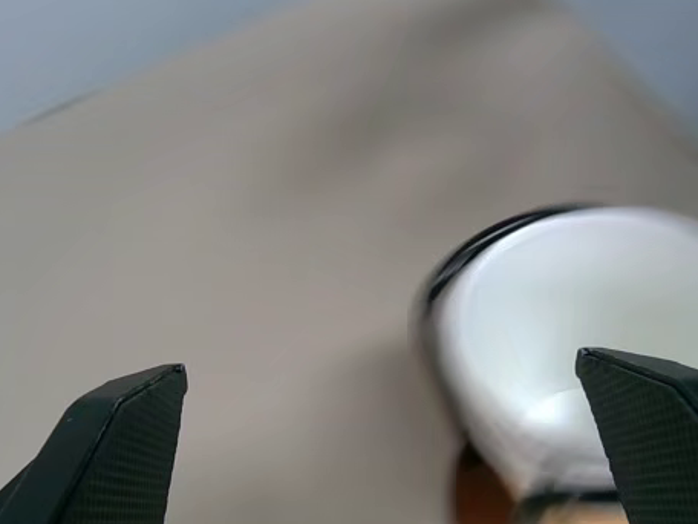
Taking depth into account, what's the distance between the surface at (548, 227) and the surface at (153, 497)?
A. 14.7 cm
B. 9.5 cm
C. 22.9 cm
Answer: A. 14.7 cm
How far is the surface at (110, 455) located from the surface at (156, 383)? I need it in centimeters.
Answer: 2.1 cm
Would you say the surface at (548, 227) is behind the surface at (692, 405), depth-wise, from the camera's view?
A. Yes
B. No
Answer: A. Yes
